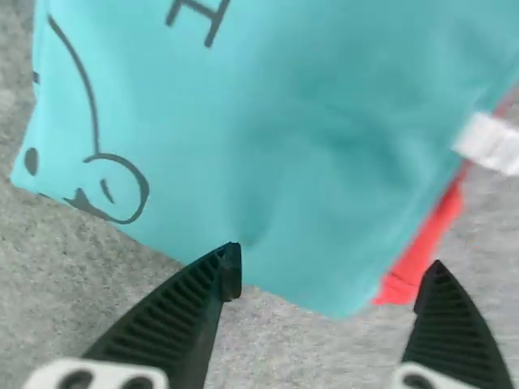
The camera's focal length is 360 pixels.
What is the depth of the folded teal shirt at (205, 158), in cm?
15.6
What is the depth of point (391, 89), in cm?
13.2
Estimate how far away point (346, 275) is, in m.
0.157
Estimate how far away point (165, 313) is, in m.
0.094
